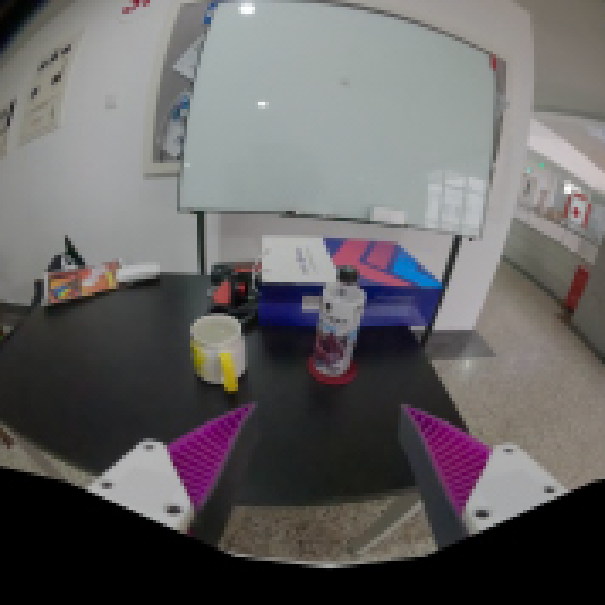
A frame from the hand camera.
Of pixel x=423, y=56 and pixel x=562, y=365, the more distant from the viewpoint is pixel x=562, y=365.
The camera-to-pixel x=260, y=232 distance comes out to 1.47 meters.
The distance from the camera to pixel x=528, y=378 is 1.64 meters.
